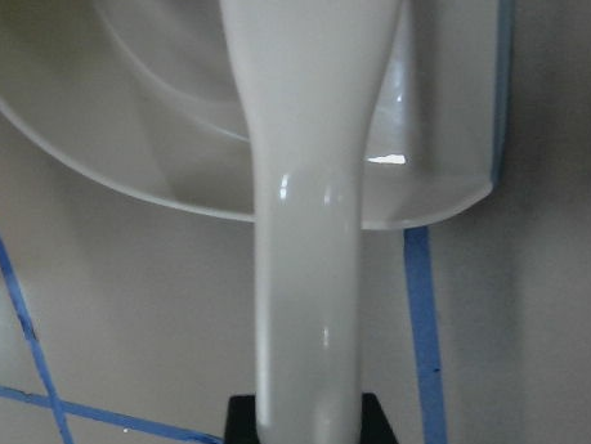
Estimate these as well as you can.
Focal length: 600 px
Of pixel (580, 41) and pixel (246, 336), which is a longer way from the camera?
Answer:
Pixel (246, 336)
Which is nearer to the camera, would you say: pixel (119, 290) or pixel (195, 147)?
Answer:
Pixel (195, 147)
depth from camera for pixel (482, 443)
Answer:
24.7 centimeters
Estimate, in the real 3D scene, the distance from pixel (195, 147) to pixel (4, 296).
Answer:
19.5 centimeters
